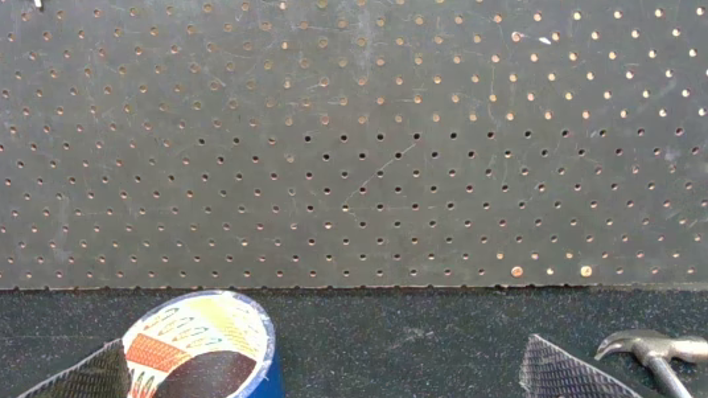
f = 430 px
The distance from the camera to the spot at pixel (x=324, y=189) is 31.1 cm.
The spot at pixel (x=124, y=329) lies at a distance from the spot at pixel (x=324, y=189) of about 17.6 cm.
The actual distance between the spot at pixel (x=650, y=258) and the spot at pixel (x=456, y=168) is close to 16.0 cm.
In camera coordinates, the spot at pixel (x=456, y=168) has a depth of 30.6 cm.
